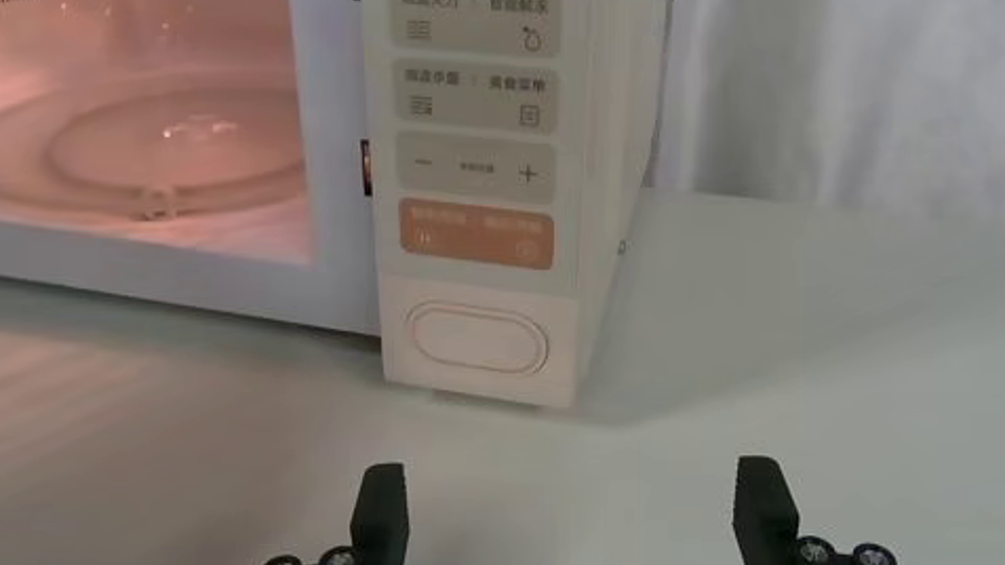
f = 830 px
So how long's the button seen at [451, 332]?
55 mm end to end.
